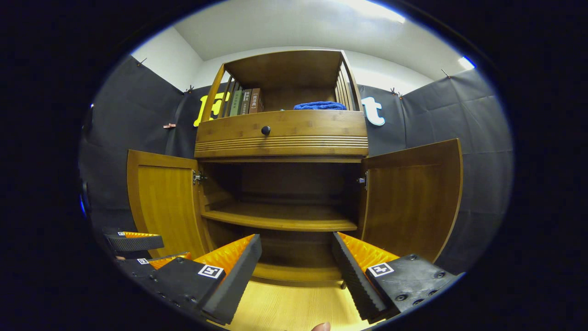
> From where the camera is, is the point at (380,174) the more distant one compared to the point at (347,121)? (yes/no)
No
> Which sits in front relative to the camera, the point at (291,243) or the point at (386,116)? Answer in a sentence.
Of the point at (291,243) and the point at (386,116), nearest the camera position is the point at (291,243).
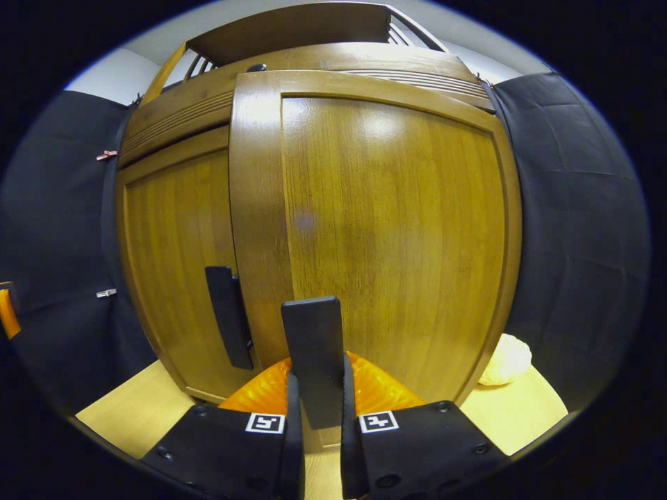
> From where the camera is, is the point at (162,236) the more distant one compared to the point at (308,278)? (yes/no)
Yes
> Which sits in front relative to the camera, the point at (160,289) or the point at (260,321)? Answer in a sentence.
Of the point at (160,289) and the point at (260,321), nearest the camera position is the point at (260,321).
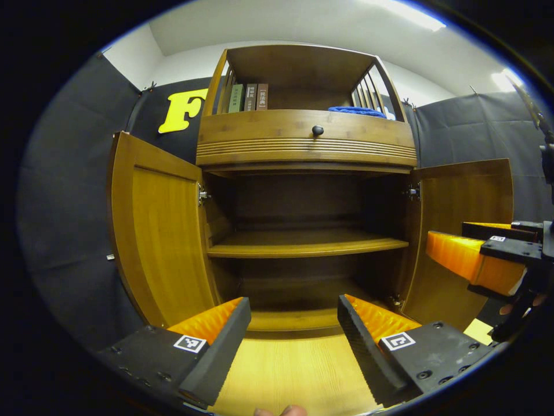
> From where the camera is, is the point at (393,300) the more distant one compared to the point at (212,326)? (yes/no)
Yes
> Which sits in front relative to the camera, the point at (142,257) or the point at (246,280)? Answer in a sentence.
Of the point at (142,257) and the point at (246,280), nearest the camera position is the point at (142,257).
